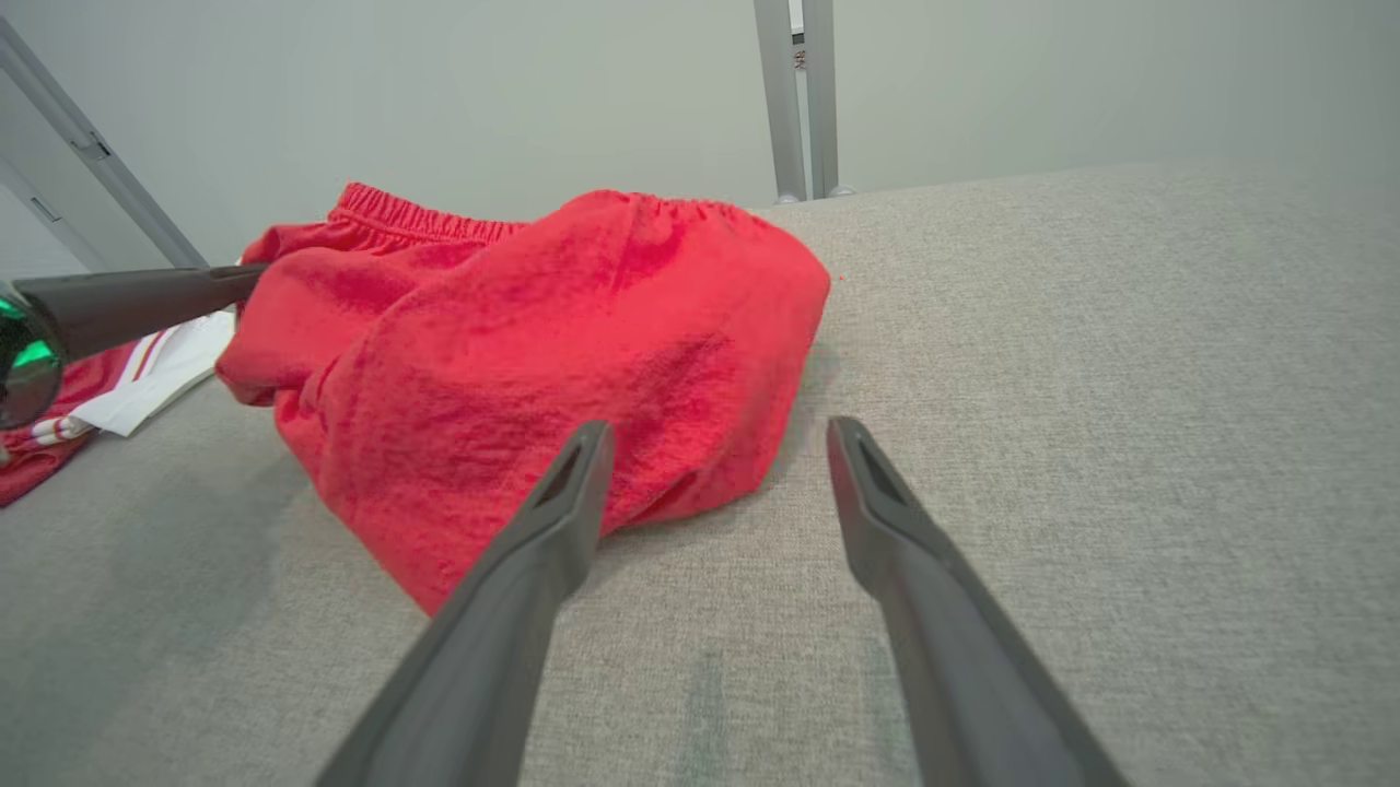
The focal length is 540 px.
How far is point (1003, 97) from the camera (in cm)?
57.6
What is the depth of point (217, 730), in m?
0.173
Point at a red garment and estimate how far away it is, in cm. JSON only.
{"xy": [450, 335], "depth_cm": 16.5}
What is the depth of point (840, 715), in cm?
14.0
